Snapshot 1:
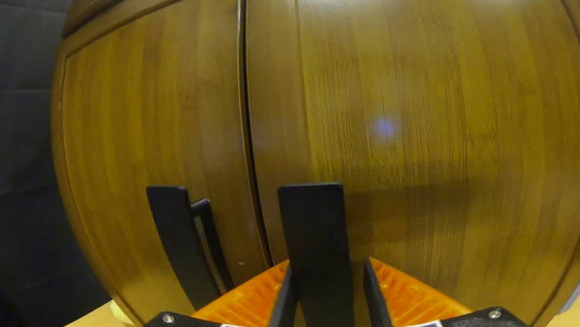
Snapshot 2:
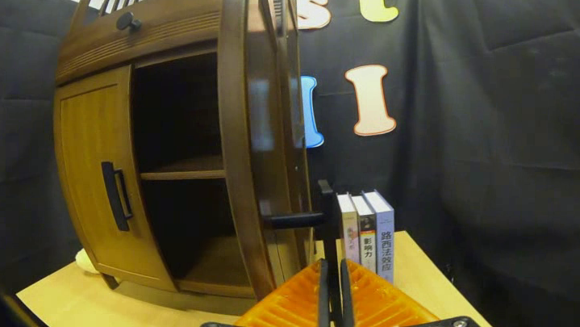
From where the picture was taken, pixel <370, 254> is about 494 millimetres away.
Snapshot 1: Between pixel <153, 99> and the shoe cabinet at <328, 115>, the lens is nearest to the shoe cabinet at <328, 115>.
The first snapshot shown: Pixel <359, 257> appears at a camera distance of 154 millimetres.
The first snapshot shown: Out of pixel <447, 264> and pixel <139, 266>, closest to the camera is pixel <447, 264>.
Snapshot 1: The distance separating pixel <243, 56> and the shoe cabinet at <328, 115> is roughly 72 millimetres.
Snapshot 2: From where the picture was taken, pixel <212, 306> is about 513 millimetres away.
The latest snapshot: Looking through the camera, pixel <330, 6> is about 931 millimetres away.
